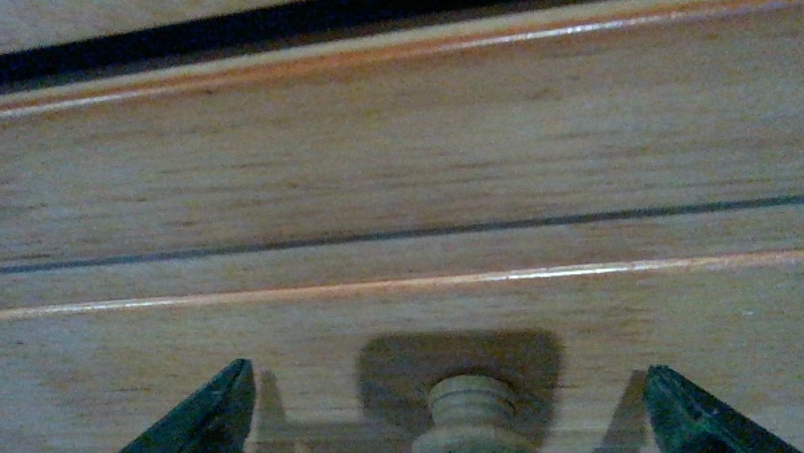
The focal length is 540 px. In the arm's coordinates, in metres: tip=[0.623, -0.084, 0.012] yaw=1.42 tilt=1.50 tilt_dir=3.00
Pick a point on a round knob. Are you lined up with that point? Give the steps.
Round knob: pixel (474, 434)
Where the gripper would land if lowered vertically: (446, 382)
Gap right in the image ~ 0.004 m
Gap up in the image ~ -0.008 m
Image right, in the arm's axes = (cos(yaw), sin(yaw)) = (cos(1.42), sin(1.42)) = (0.150, 0.989)
Image up, in the arm's axes = (-sin(yaw), cos(yaw)) = (-0.989, 0.150)
Move = gap right * image right + gap up * image up = 0.004 * (0.150, 0.989) + (-0.008) * (-0.989, 0.150) = (0.009, 0.003) m
Goal = tip + move = (0.623, -0.084) + (0.009, 0.003) = (0.632, -0.081) m
Distance to move = sqrt(0.009**2 + 0.003**2) = 0.009 m
Lined up (within 0.02 m)? 0.009 < 0.02, so yes
